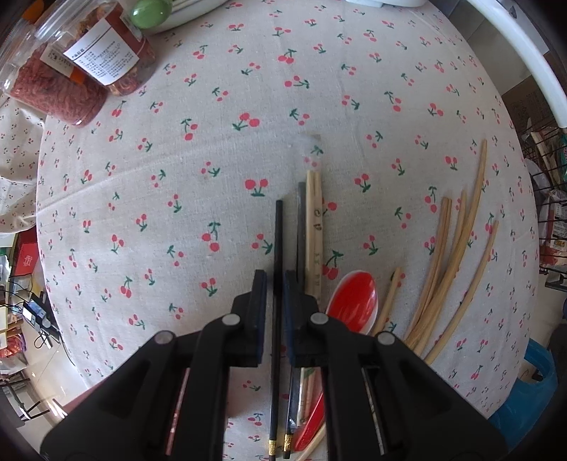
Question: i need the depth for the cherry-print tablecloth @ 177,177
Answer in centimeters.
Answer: 13.3

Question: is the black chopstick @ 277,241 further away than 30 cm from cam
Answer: no

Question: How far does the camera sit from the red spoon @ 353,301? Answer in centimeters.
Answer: 10.5

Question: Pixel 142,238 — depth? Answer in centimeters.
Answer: 13.4

